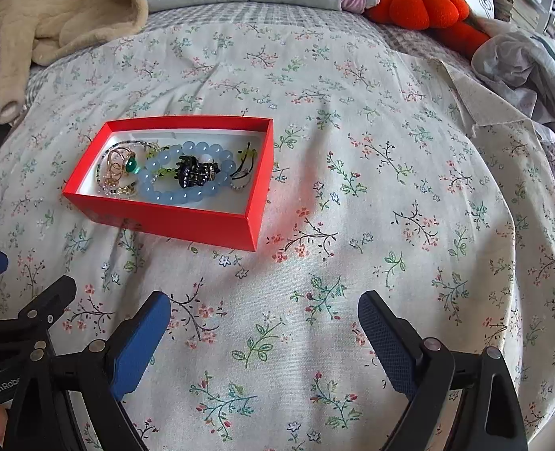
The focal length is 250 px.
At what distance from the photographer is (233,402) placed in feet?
0.45

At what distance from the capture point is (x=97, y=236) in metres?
0.20

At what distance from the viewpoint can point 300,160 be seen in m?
0.24

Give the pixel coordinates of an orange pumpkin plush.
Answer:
[426,8]

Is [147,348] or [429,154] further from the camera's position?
[429,154]

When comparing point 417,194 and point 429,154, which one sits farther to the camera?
point 429,154

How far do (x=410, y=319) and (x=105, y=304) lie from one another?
0.26m

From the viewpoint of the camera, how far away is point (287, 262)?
7.42 inches

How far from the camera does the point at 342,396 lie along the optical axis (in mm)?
142

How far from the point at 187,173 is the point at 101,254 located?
0.13 meters

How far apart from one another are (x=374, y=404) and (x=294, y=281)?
0.393ft

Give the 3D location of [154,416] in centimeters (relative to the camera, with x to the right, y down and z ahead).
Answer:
(-8.7, 13.9, 12.0)

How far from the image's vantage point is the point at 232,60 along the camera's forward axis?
1.166 ft

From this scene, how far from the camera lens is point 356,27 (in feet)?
1.32

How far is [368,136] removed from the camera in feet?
0.86

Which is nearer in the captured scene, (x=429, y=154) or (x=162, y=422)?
(x=162, y=422)

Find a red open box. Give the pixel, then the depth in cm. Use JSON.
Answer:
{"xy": [178, 220], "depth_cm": 16.4}

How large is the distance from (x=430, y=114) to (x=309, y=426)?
1.424 ft

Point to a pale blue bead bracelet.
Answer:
(162,195)

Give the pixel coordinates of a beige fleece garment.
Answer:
[53, 16]

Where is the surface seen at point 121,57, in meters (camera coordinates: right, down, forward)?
(-0.324, -0.359, 0.350)
